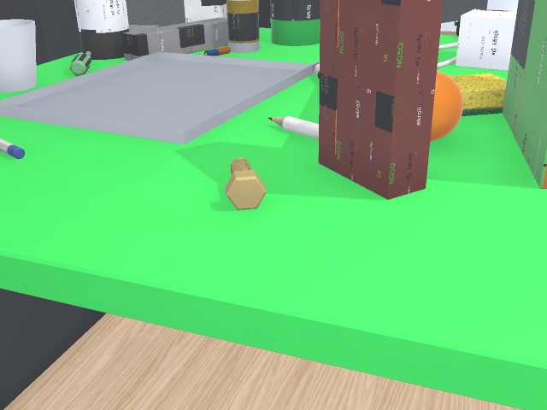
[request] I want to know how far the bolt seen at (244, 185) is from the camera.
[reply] 0.416 m
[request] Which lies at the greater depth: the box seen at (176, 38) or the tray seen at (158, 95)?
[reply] the box
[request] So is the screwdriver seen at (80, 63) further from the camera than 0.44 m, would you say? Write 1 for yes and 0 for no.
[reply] 1
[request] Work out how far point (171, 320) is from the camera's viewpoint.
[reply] 0.346 m
